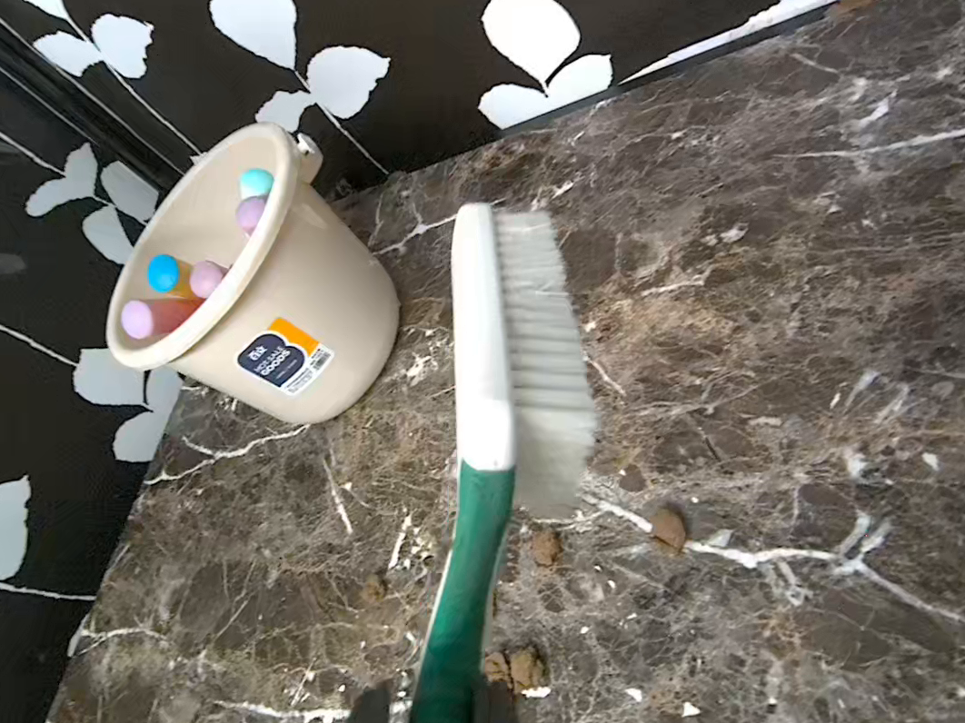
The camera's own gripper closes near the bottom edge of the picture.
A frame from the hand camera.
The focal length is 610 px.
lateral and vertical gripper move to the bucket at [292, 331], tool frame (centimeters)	left by 10.6, down by 10.1
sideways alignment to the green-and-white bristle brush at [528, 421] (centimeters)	right by 1.9
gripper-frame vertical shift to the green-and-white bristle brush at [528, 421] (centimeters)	up by 2.6
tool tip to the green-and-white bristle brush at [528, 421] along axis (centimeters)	3.7
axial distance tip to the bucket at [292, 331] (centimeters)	36.6
